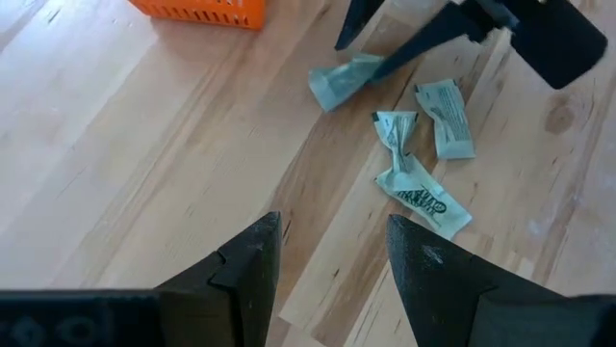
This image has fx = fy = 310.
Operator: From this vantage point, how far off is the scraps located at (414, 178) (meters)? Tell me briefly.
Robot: Estimated at 0.205 meters.
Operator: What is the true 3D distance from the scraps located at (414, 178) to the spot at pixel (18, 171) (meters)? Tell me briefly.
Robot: Around 0.260 meters, point to point.
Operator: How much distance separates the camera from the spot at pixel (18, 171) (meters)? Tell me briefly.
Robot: Roughly 0.203 meters from the viewpoint.
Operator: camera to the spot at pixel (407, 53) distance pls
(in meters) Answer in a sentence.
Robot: It's 0.198 meters away.
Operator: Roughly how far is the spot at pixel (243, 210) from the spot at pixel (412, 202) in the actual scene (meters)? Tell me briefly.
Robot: Best guess: 0.110 meters.
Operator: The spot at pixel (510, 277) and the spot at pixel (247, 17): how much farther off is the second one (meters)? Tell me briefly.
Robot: 0.144 meters farther.
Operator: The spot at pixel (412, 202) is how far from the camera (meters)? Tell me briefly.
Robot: 0.203 meters or so.
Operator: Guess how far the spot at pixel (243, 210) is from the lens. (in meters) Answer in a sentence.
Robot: I'd estimate 0.204 meters.
